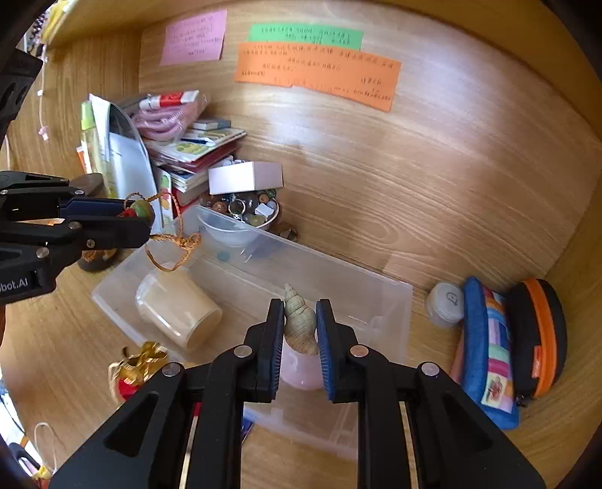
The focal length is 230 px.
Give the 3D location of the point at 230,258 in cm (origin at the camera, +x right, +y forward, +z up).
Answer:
(-8.6, 29.5, -1.0)

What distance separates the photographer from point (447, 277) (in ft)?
0.939

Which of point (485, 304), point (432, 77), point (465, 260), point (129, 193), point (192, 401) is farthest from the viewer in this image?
point (129, 193)

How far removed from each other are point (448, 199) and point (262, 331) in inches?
10.25

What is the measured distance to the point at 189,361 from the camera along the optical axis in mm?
194

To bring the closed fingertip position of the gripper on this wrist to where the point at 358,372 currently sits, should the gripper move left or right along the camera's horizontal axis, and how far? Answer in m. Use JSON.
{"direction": "right", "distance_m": 0.021}

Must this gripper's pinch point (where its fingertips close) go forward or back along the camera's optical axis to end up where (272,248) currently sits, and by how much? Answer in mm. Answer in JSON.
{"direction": "forward", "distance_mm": 115}

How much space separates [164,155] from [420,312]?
1.263 feet

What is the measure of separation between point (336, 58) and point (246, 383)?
0.294 m

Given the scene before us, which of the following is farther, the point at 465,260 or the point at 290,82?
the point at 465,260

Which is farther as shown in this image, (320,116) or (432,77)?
(320,116)

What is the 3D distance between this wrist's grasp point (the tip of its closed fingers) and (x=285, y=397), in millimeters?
115

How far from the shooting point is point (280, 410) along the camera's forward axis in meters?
0.175

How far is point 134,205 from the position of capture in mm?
118

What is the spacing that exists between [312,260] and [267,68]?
24.7cm

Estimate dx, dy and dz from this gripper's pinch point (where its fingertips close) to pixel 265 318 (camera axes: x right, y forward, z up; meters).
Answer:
(-0.036, 0.118, -0.039)

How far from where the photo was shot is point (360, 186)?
0.911ft

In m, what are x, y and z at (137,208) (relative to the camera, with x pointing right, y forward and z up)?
(-0.098, 0.116, 0.026)

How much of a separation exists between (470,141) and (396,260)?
0.193 m

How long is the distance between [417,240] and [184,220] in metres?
0.293

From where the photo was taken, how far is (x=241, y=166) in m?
0.251

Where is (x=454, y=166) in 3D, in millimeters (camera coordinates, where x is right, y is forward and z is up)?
(180, 209, 95)

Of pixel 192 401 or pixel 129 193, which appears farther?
pixel 129 193

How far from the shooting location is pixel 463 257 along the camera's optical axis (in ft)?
0.852

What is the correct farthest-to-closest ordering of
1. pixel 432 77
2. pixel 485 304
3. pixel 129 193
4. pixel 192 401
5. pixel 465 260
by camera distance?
pixel 129 193, pixel 465 260, pixel 485 304, pixel 432 77, pixel 192 401

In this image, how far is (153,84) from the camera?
29.2 cm

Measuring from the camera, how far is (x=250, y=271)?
287 mm
